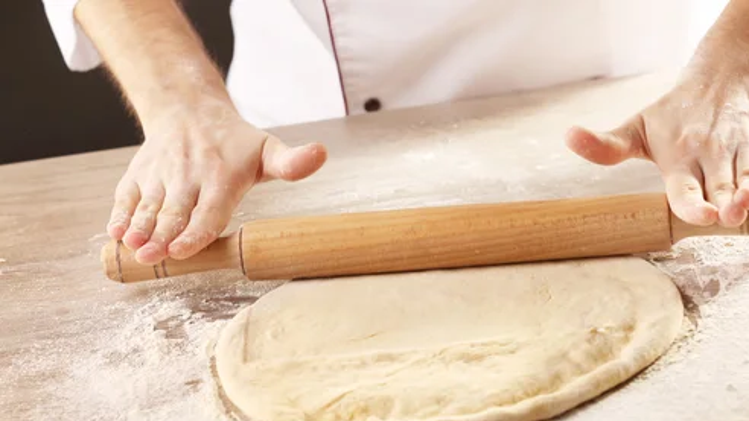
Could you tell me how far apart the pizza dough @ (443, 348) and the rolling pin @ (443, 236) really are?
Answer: 9.4 centimeters
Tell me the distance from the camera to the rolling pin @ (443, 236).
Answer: 98.0 centimeters
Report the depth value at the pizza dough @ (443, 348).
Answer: 91.5 centimeters
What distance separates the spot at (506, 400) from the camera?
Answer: 86.6 centimeters
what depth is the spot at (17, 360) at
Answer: 98.3 centimeters
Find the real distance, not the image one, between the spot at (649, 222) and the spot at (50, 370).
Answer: 37.9 centimeters
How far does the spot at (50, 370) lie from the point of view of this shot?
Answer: 96.7 centimeters
